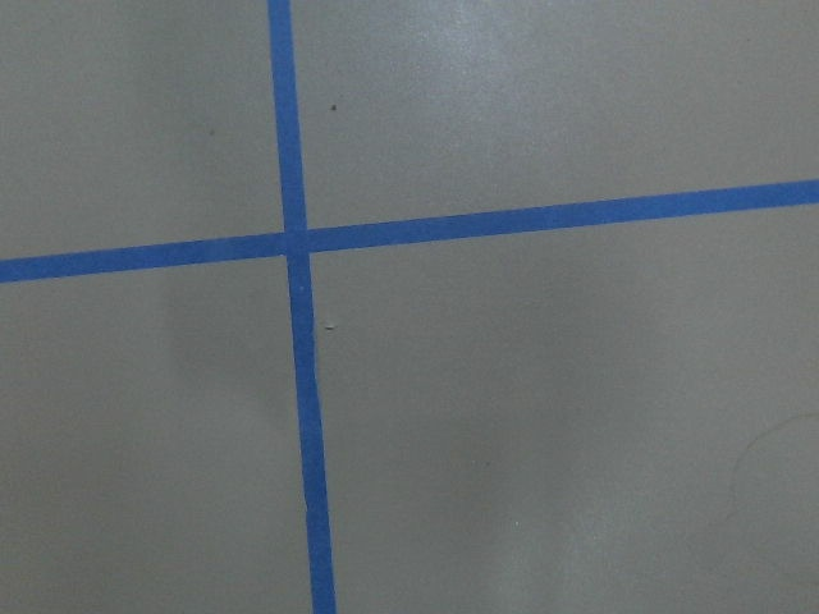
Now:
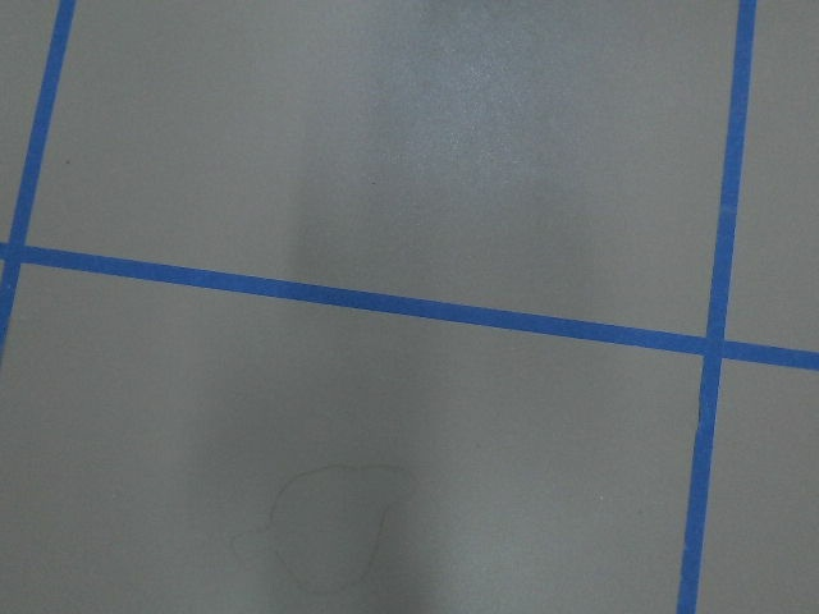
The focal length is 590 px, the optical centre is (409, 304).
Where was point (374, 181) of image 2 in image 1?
[743, 37]
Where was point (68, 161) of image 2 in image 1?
[330, 109]
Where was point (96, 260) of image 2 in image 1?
[404, 228]
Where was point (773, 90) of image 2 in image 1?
out of view
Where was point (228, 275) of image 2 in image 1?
[583, 206]
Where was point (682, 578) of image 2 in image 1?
out of view
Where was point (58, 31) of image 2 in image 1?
out of view
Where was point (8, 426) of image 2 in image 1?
[347, 467]
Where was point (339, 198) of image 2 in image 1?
[704, 72]
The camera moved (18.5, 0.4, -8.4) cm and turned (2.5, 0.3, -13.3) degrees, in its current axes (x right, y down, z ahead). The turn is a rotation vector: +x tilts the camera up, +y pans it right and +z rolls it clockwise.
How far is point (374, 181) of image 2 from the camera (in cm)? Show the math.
Match in image 1: (743, 37)
Lens distortion: small
Without the rotation = (743, 37) rotated by (-2.5, -0.3, 13.3) degrees = (782, 149)
Disparity in x = 782 - 374 = 408 px
Pixels from centre = 782 - 409 = 373 px
Depth = (focal length * move right - pixels from centre * move ahead) / disparity = (590 * 18.5 - 373 * (-8.4)) / 408 = (10915 - (-3133.2)) / 408 = 14048.2 / 408 = 34.4 cm
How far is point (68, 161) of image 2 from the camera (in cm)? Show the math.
Match in image 1: (330, 109)
Lens distortion: small
Without the rotation = (330, 109) rotated by (-2.5, -0.3, 13.3) degrees = (371, 124)
Disparity in x = 371 - 68 = 303 px
Pixels from centre = 371 - 409 = -38 px
Depth = (focal length * move right - pixels from centre * move ahead) / disparity = (590 * 18.5 - (-38) * (-8.4)) / 303 = (10915 - 319.2) / 303 = 10595.8 / 303 = 35.0 cm
